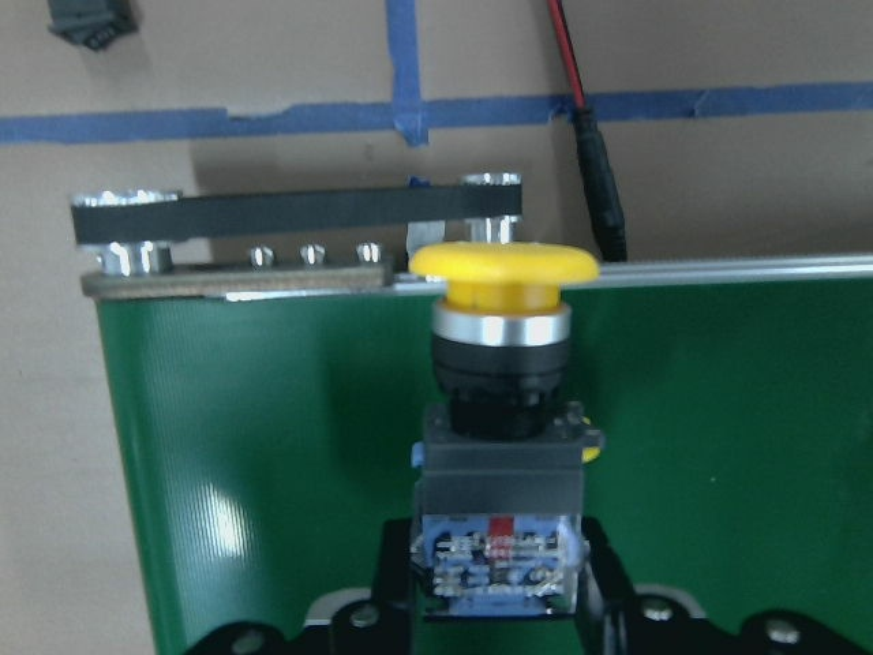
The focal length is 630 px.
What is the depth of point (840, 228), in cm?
24.5
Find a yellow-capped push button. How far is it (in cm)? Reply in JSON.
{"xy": [493, 279], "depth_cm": 12.5}
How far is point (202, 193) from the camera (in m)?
0.226
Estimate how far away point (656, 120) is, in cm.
23.0
